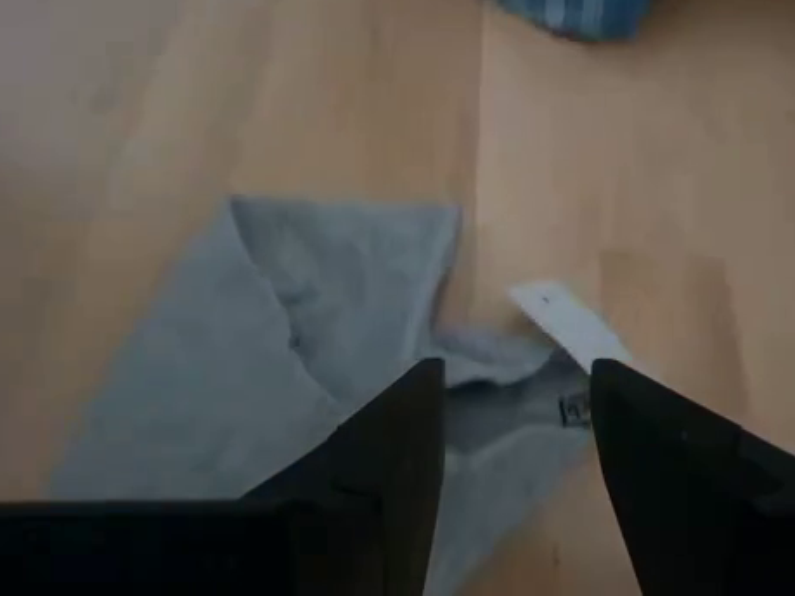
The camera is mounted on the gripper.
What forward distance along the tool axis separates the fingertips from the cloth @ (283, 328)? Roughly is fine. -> 7 centimeters
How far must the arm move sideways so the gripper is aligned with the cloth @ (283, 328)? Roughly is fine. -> 7 centimeters left
